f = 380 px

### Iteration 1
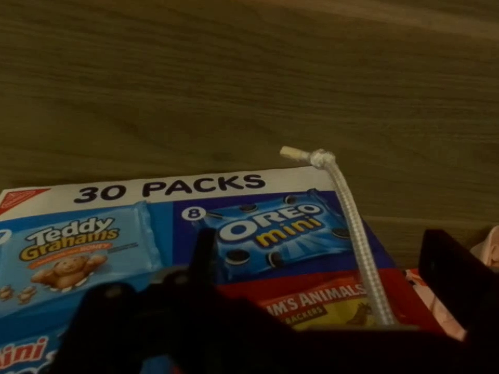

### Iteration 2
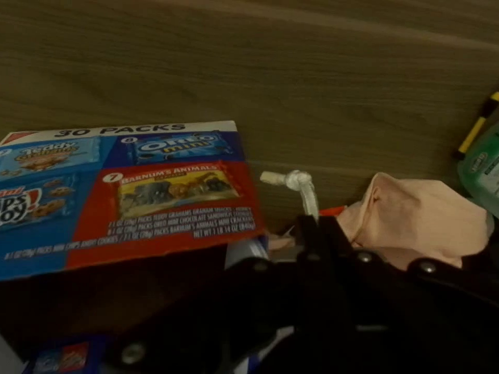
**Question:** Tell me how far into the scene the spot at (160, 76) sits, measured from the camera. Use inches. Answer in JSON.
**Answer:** {"value_in": 15.4}

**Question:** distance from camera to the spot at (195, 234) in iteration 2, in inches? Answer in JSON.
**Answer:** {"value_in": 8.9}

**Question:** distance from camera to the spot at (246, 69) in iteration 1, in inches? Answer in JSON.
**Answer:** {"value_in": 9.9}

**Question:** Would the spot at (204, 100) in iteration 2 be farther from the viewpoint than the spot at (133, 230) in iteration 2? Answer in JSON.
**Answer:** {"value": true}

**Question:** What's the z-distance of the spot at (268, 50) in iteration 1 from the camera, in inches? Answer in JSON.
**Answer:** {"value_in": 9.7}

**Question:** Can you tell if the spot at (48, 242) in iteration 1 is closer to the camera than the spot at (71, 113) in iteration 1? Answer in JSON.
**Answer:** {"value": true}

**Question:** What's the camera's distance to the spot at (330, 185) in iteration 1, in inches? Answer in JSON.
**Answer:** {"value_in": 10.8}

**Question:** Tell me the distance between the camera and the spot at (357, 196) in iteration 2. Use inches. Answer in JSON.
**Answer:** {"value_in": 19.1}

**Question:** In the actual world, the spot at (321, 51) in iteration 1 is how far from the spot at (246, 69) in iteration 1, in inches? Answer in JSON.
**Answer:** {"value_in": 2.0}

